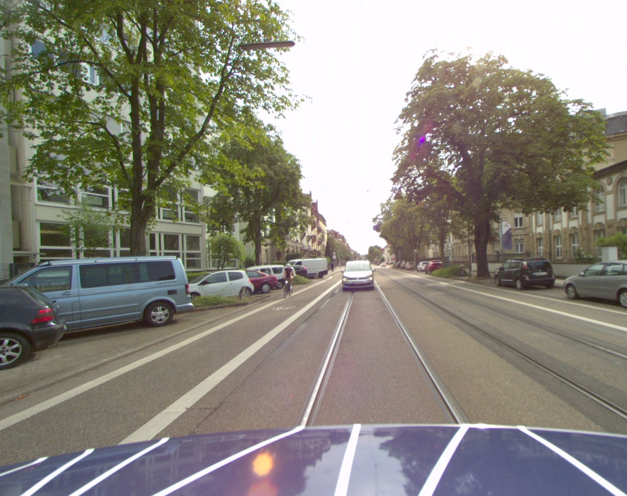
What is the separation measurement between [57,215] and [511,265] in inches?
955

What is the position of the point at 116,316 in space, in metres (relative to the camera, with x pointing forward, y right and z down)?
(8.85, -4.86, 1.78)

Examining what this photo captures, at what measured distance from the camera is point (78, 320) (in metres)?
8.43

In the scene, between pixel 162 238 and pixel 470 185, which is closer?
pixel 470 185

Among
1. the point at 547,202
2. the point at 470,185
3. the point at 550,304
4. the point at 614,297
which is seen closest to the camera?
the point at 614,297

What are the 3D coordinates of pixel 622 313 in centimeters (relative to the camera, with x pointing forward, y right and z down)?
(832, 938, 195)

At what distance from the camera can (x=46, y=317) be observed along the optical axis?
259 inches

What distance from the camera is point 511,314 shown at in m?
8.63

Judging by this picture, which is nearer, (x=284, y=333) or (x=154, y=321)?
(x=284, y=333)

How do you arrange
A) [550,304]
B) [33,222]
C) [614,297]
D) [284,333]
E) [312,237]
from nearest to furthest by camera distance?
1. [284,333]
2. [614,297]
3. [550,304]
4. [33,222]
5. [312,237]

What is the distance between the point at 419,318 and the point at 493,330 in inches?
86.9

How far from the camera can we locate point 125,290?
904 cm

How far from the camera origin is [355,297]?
15.0m

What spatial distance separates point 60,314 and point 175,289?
7.92 feet

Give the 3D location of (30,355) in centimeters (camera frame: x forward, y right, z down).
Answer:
(622, -480, 188)

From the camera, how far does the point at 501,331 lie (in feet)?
21.9

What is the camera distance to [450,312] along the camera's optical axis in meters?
9.55

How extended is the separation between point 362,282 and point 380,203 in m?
55.6

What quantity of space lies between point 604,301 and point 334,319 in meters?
8.83

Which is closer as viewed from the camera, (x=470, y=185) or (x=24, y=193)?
(x=24, y=193)

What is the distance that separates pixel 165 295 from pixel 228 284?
6.05 meters

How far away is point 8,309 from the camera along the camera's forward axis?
628cm

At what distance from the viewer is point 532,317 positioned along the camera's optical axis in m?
7.98
